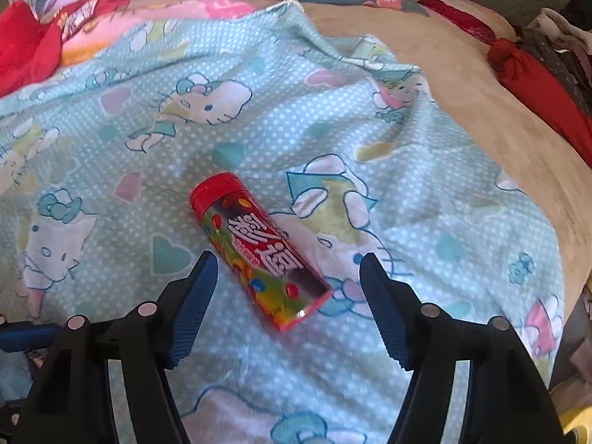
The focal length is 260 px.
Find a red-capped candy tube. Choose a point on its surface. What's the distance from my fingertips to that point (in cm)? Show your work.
Where the fingertips would meet: at (291, 263), depth ≈ 12.9 cm
Red-capped candy tube: at (259, 249), depth ≈ 12.4 cm
Forward = object depth - fingertip depth = 12.4 - 12.9 = -0.5 cm
Right of the fingertips ≈ -1.5 cm
Down from the fingertips ≈ -0.9 cm
Total distance = √(forward² + right² + down²) = √((-0.5)² + (-1.5)² + (-0.9)²) = 1.8 cm
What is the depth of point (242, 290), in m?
0.133
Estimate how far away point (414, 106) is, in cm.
21.8
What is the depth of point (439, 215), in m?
0.157
